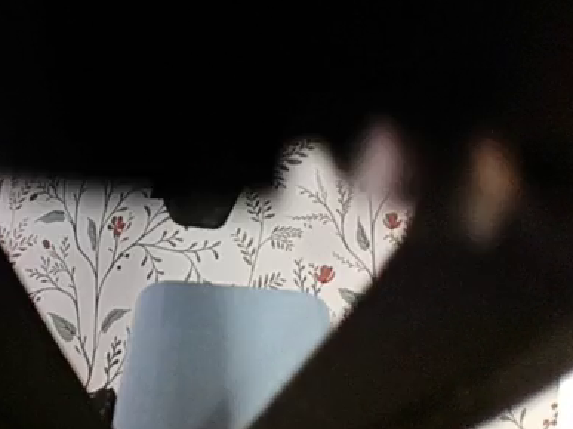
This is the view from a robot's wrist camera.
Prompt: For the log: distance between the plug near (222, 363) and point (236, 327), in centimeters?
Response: Around 0.9 cm, point to point.

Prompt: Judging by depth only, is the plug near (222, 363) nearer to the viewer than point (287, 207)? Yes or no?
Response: Yes

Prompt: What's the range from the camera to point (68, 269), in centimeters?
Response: I'd estimate 37.2 cm.

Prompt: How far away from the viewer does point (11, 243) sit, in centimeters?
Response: 39.4 cm or so.

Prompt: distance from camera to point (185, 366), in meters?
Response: Maybe 0.081 m.

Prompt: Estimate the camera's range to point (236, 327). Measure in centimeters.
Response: Close to 9.1 cm.

